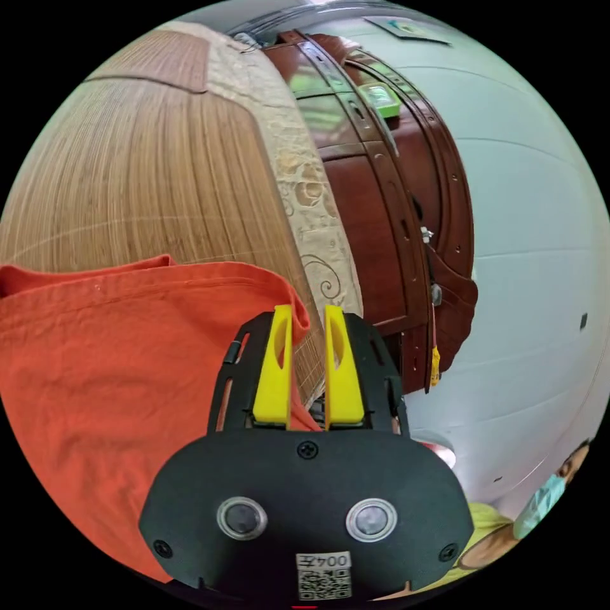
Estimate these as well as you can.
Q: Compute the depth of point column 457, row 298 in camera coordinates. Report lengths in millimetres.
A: About 603 mm.
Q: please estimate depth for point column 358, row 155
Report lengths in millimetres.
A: About 449 mm.
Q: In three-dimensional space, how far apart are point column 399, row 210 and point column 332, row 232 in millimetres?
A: About 256 mm.
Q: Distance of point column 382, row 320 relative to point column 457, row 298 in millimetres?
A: About 390 mm.
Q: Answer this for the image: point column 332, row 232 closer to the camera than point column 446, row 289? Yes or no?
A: Yes.
